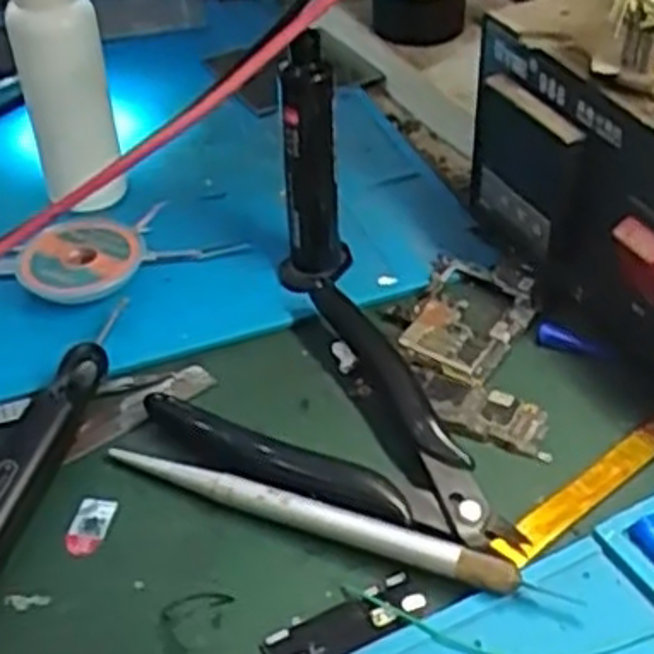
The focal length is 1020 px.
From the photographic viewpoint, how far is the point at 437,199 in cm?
40.5

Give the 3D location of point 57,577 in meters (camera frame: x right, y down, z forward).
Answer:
(-0.074, 0.069, 0.279)

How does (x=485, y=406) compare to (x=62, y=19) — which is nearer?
(x=485, y=406)

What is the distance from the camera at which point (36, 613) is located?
27.1 centimetres

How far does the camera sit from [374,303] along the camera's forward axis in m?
0.363

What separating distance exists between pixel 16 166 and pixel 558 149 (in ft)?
0.756

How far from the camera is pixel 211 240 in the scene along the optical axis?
1.299ft

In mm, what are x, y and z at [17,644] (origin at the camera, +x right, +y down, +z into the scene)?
(-80, 83, 262)

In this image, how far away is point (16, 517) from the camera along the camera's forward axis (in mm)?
284

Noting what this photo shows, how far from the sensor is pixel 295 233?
14.13 inches

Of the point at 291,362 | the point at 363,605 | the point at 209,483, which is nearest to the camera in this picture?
the point at 363,605

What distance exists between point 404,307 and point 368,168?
91 millimetres

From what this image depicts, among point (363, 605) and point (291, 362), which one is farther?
point (291, 362)

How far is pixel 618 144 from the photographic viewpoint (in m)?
0.297

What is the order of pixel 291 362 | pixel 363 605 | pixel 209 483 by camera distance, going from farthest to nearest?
pixel 291 362, pixel 209 483, pixel 363 605

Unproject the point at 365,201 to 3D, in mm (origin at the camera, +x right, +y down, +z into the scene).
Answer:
(16, -50, 413)

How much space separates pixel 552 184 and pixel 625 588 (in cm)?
13.1

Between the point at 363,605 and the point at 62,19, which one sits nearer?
the point at 363,605

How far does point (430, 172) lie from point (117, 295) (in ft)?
0.465

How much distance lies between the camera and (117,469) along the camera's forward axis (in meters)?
0.307

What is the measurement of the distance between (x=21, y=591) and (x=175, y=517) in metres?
0.047

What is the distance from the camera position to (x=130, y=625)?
0.266 m

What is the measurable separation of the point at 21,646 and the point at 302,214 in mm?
169
